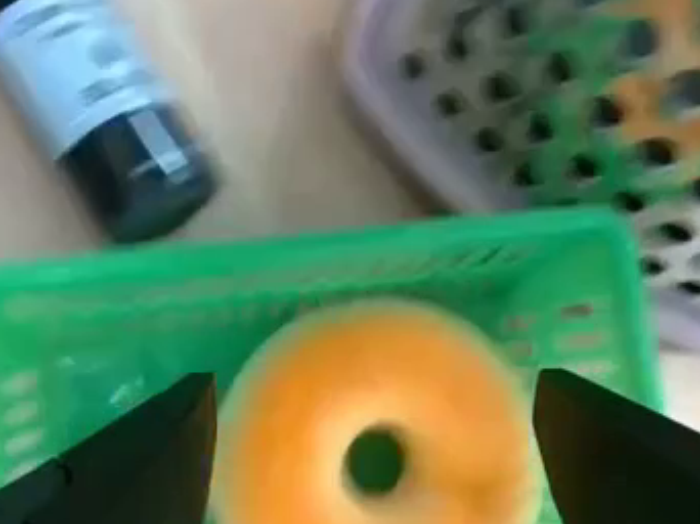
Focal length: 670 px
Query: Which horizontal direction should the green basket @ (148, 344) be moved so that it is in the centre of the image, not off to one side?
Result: right
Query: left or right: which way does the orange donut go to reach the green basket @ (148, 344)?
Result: left
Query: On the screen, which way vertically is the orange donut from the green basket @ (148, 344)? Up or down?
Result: down
